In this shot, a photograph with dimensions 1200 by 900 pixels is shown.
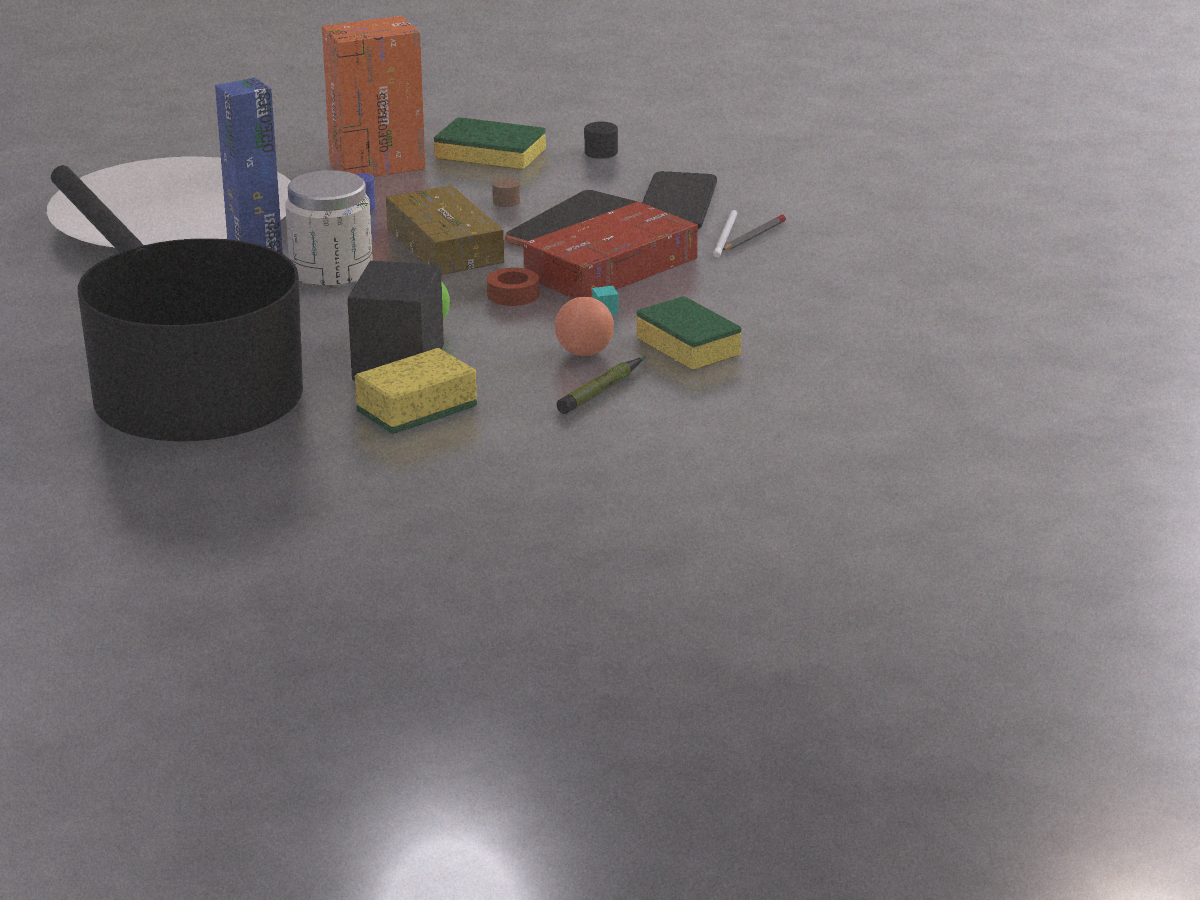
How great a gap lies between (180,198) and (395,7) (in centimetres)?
72.0

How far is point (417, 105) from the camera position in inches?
111.26

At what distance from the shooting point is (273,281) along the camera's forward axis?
237.7 cm

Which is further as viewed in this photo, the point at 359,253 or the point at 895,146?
the point at 895,146

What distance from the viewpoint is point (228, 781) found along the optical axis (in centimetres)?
179.9

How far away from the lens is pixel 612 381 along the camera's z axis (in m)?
2.355

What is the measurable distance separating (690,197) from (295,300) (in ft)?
2.018

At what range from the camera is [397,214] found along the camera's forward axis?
2.666 meters

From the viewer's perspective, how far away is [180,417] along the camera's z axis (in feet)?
7.407

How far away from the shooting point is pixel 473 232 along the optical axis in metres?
2.599

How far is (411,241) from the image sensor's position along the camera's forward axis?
2643mm

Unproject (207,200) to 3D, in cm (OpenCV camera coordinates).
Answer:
(-43.1, -27.4, 277.3)

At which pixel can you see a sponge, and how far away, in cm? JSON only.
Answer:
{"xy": [415, 390], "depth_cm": 227.6}

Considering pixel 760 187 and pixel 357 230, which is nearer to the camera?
pixel 357 230

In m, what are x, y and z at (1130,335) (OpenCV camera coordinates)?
(0.517, -0.112, 2.458)

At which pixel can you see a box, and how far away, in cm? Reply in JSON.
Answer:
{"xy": [374, 96], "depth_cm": 280.2}

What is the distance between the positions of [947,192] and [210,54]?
1.009m

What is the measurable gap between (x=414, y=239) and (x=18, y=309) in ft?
1.348

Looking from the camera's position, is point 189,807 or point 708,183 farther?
point 708,183
